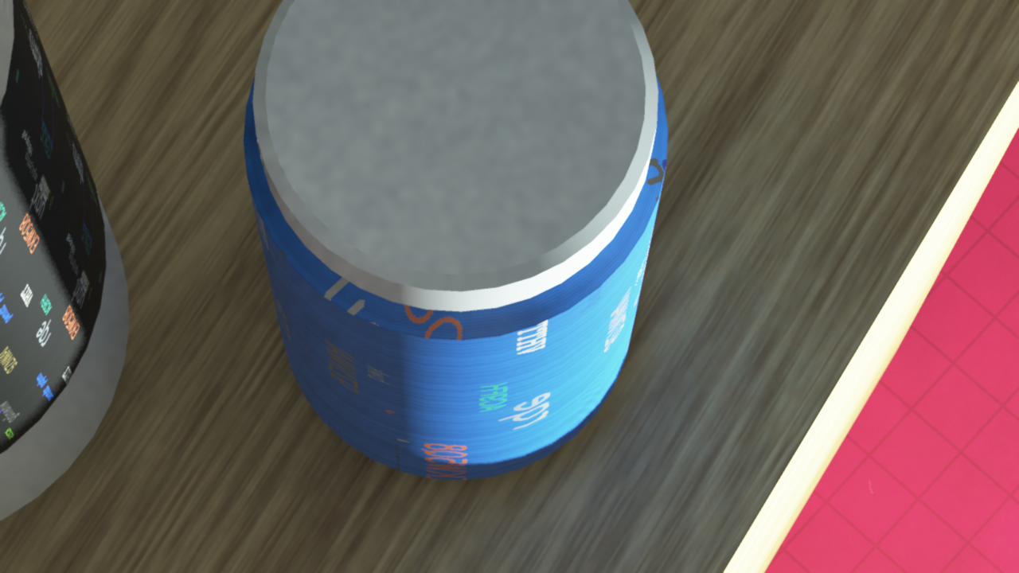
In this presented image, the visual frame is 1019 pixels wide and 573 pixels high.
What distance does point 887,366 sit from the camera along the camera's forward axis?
3.759 feet

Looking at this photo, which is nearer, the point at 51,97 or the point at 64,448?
the point at 51,97

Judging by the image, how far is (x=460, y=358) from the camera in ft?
1.564

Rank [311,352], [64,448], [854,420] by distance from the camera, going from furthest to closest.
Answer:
[854,420] > [64,448] > [311,352]

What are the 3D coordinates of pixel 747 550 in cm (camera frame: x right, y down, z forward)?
(5.1, 5.6, 64.5)

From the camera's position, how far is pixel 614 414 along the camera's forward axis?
57.3cm

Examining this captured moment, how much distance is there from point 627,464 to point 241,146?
0.320 feet

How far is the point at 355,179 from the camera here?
0.452 meters

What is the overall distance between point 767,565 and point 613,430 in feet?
1.789

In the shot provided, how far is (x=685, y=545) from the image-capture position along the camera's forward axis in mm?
566

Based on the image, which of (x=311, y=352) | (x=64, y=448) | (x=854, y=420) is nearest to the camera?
(x=311, y=352)

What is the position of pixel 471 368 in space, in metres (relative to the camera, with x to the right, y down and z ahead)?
(-0.006, 0.013, 0.484)

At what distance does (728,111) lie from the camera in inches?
23.24

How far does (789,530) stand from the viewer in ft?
3.697

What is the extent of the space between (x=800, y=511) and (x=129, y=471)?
58.4cm

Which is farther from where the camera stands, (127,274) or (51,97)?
(127,274)

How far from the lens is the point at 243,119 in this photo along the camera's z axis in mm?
588

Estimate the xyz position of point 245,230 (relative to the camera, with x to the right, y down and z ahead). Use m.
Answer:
(-0.051, -0.011, 0.582)

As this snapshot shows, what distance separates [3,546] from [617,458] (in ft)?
0.382

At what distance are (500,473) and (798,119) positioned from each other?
0.093m

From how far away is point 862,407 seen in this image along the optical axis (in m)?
1.129

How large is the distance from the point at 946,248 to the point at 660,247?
1.092 ft

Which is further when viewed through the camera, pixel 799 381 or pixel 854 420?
pixel 854 420
